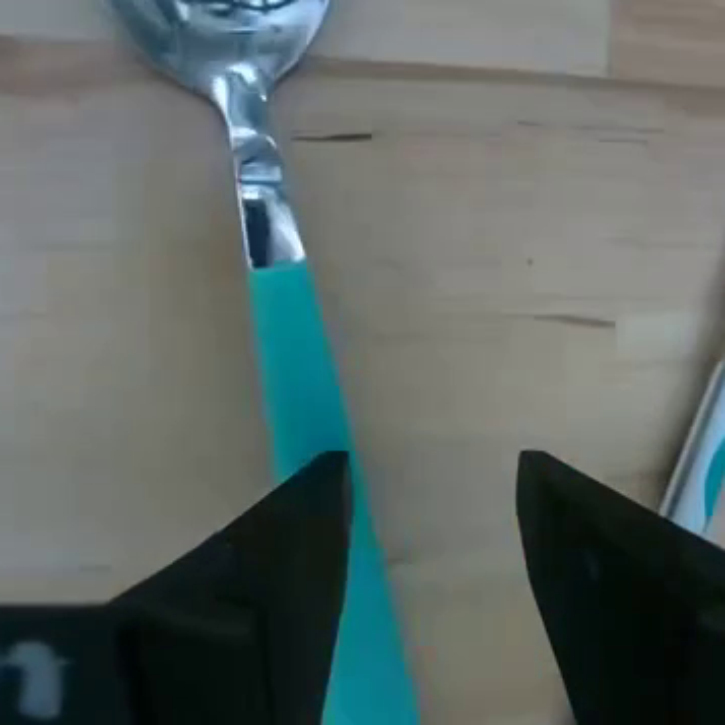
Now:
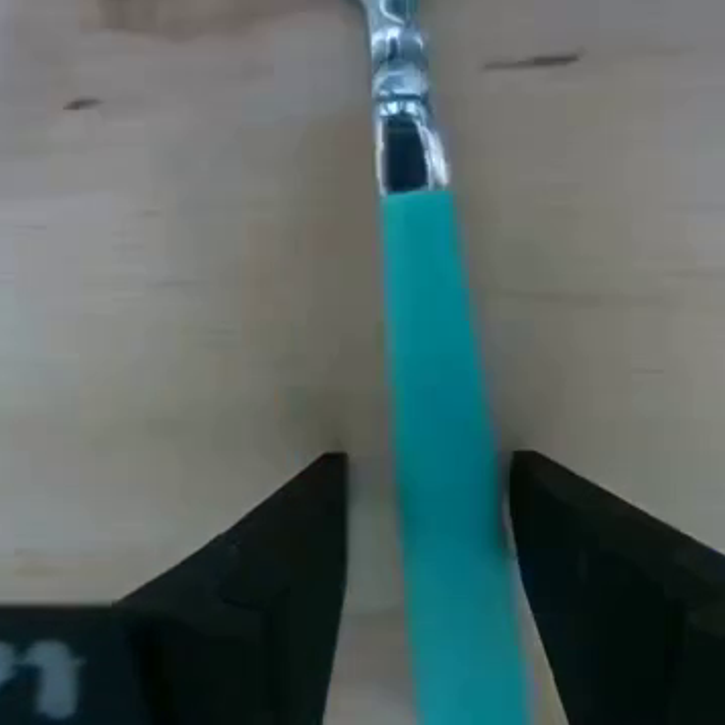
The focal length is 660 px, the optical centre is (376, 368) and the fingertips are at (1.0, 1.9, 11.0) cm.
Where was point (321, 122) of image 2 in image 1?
[165, 184]
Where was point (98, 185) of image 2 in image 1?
out of view
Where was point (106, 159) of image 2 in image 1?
out of view
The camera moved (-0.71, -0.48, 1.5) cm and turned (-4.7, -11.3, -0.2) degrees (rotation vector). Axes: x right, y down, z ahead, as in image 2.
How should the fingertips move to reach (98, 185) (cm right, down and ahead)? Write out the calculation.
In image 1: out of view, so can't triangulate
Estimated depth ≈ 9.7 cm
Right of the camera = (x - centre x) · depth / focal length = (98 - 376) · 9.7 / 660 = -4.1 cm
Down from the camera = (y - centre y) · depth / focal length = (185 - 368) · 9.7 / 660 = -2.7 cm
From the fingertips = (right, down, depth) - fingertips = (-4.1, -2.7, 9.7) - (1.0, 1.9, 11.0) = (-5.1, -4.6, -1.3) cm
Between the fingers? no
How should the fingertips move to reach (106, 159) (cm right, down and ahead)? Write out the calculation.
In image 1: out of view, so can't triangulate
Estimated depth ≈ 9.6 cm
Right of the camera = (x - centre x) · depth / focal length = (106 - 376) · 9.6 / 660 = -3.9 cm
Down from the camera = (y - centre y) · depth / focal length = (159 - 368) · 9.6 / 660 = -3.0 cm
From the fingertips = (right, down, depth) - fingertips = (-3.9, -3.0, 9.6) - (1.0, 1.9, 11.0) = (-4.9, -4.9, -1.4) cm
Between the fingers? no
